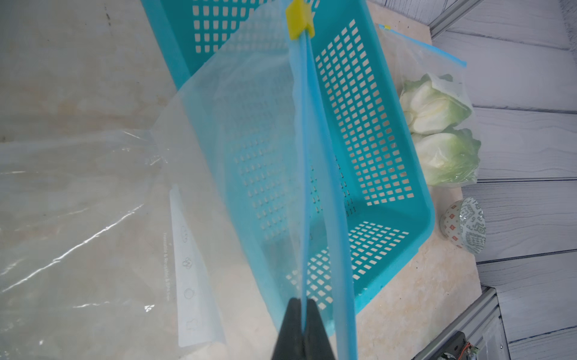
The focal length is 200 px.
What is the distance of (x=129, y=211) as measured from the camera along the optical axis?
0.206m

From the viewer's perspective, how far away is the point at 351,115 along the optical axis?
1.027ft

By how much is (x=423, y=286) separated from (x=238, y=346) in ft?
1.261

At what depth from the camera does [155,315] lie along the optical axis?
207 millimetres

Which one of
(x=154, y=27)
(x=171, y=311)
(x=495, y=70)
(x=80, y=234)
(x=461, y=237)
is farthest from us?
(x=495, y=70)

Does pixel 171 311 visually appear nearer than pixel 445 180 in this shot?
Yes

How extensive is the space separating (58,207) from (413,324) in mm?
549

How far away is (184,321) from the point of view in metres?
0.218

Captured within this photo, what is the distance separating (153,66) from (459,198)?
65.3 cm

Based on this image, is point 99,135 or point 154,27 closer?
point 154,27

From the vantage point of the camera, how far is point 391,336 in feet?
1.205

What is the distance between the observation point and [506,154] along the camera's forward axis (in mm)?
491

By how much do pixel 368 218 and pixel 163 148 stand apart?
30.1cm

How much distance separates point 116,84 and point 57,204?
12.4cm

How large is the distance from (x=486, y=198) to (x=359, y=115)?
490mm

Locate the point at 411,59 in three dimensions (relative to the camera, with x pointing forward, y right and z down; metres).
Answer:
(0.468, 0.268, -0.285)

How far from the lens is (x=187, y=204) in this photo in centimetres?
23.2

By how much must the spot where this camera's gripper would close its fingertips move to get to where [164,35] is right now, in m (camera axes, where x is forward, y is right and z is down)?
(0.049, -0.094, -0.154)

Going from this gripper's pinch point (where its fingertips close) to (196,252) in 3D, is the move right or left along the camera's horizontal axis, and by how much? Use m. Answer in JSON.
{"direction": "left", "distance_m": 0.114}

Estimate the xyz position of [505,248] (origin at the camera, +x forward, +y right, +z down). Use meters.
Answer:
(0.528, 0.551, 0.142)

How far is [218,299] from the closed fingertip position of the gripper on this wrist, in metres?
0.182

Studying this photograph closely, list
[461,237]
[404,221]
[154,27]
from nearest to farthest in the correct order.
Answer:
[154,27], [404,221], [461,237]

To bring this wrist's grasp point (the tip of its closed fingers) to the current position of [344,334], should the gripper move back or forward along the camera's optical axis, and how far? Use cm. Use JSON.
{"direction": "back", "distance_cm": 2.1}

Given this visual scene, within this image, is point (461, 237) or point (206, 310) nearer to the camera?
point (206, 310)

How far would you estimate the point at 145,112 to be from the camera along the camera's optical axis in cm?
22.2

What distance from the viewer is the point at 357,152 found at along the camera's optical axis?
0.328m

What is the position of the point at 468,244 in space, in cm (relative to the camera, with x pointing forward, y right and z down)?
(42.0, 35.9, 10.6)
